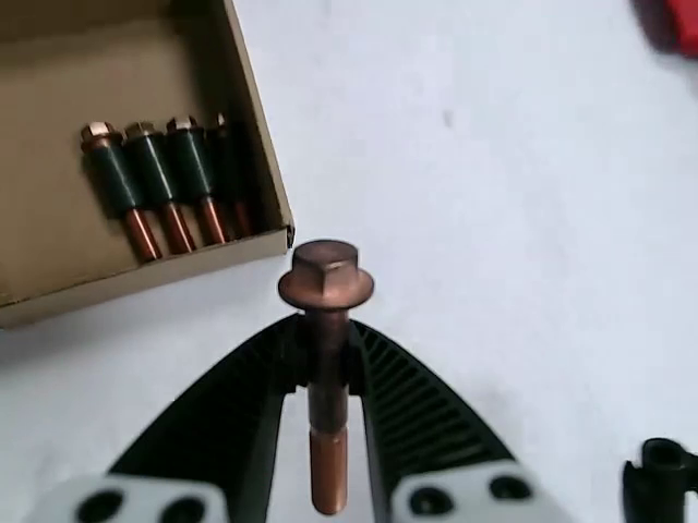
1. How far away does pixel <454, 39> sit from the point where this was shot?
About 317 mm.
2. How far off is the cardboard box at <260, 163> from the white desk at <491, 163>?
About 143 mm.
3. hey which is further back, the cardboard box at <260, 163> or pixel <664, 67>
Pixel <664, 67>.
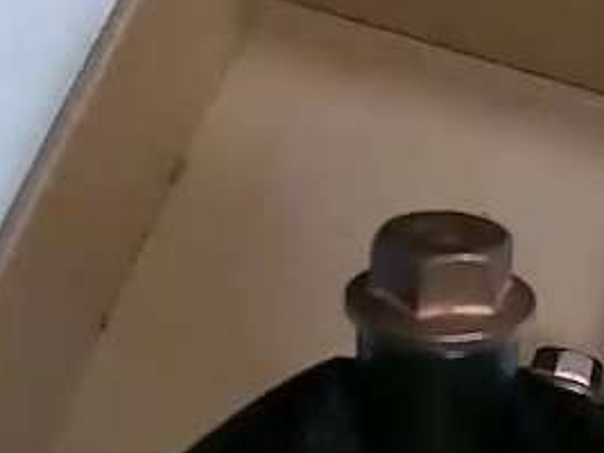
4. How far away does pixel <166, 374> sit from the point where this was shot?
About 250 mm.
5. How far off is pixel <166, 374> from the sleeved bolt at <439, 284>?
About 141 mm.
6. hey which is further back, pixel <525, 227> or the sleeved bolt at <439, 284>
Pixel <525, 227>.
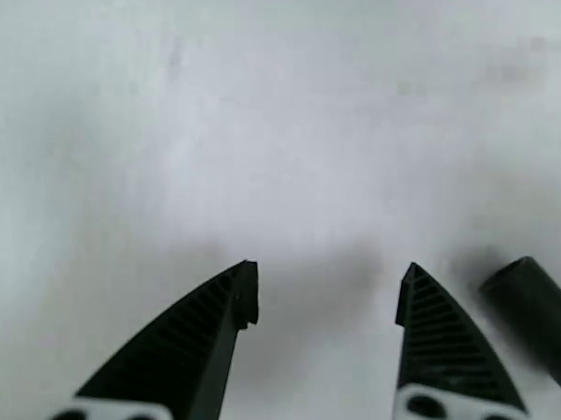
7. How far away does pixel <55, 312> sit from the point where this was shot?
About 152 mm.
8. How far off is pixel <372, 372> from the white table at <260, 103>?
About 102 mm.
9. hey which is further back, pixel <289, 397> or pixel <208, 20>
Pixel <208, 20>.
